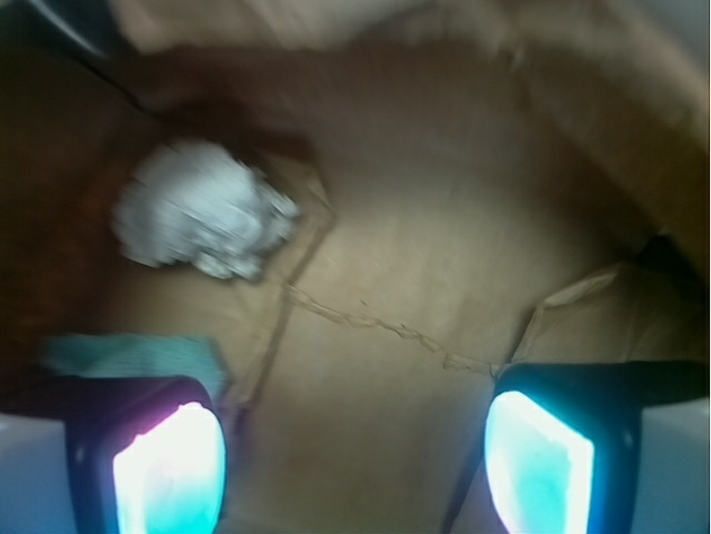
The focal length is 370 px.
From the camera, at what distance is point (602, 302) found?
0.529ft

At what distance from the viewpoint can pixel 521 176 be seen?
15.6cm

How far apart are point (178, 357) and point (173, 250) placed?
5.2 cm

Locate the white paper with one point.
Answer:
(202, 210)

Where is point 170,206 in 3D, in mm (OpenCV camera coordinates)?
(-57, -23, 124)

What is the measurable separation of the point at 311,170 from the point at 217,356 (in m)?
0.093

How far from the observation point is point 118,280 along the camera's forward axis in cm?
16.2

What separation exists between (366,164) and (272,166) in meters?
0.042

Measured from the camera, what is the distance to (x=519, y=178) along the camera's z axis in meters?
0.157

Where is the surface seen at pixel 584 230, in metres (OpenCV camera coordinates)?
(0.113, -0.019, 0.162)

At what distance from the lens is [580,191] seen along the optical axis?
15.3cm

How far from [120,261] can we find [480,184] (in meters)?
0.166

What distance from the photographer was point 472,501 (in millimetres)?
156

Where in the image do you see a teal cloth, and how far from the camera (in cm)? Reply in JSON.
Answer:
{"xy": [128, 354], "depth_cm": 15.9}

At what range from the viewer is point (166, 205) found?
125 mm

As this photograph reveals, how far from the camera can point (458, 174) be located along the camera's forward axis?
161mm
